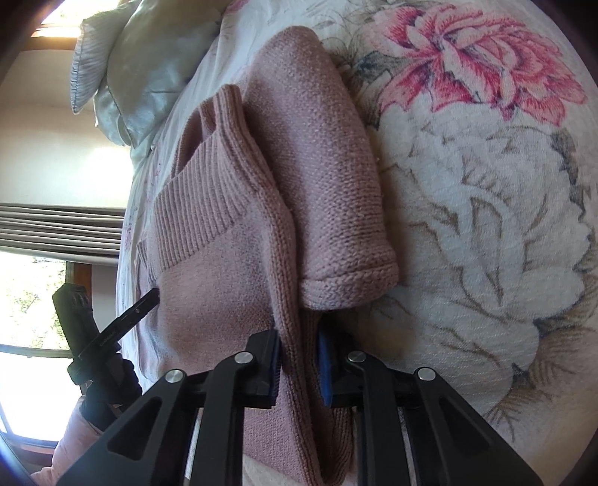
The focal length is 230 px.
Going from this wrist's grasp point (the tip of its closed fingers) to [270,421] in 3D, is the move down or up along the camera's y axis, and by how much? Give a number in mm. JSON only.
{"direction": "down", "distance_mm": 69}

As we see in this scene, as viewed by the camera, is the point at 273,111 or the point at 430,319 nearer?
the point at 430,319

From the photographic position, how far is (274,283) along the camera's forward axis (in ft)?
0.324

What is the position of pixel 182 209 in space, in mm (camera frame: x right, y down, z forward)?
(-100, -38, 175)

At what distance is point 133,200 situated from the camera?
619mm

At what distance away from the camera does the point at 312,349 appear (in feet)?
0.322

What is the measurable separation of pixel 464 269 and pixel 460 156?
1.56 inches

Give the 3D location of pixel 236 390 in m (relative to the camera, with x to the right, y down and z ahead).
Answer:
(-0.020, 0.044, 0.063)

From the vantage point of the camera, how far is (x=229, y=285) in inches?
5.35

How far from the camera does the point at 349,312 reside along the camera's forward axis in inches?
3.69

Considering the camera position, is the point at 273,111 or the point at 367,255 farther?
the point at 273,111

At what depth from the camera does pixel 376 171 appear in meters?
0.077

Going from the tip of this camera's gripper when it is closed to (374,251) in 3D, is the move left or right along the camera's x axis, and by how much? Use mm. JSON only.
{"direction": "right", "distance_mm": 23}

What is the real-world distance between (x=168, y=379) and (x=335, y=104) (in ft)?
0.399

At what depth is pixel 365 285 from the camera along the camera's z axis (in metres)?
0.071

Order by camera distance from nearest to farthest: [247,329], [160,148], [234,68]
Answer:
[247,329], [234,68], [160,148]

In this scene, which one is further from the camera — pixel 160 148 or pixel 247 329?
pixel 160 148

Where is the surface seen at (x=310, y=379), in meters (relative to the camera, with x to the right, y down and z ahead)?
(0.005, 0.059, 0.097)

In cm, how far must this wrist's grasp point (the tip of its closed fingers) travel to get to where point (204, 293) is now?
7.5

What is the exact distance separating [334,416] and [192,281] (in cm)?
14.1

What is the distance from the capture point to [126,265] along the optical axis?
21.41 inches

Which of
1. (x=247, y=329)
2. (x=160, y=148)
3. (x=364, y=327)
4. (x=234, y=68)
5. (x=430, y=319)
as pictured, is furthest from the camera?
(x=160, y=148)

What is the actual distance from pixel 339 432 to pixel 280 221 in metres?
0.109

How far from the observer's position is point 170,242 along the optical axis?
191mm

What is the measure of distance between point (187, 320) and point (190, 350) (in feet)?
0.114

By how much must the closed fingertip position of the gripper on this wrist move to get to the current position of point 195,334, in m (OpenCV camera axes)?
(-0.090, 0.032, 0.044)

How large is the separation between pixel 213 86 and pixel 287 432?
14.95 inches
